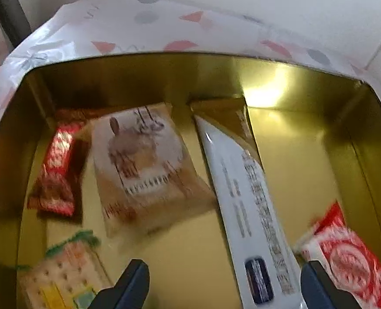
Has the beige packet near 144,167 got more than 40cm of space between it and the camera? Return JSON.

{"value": false}

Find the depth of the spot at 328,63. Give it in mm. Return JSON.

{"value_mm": 284}

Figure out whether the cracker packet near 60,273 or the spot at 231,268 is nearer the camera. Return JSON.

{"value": "cracker packet near 60,273"}

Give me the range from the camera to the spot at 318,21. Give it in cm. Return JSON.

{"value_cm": 28.4}

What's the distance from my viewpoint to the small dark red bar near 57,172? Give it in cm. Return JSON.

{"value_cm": 16.2}

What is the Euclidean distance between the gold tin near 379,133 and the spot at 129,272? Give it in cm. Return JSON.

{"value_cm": 20.3}

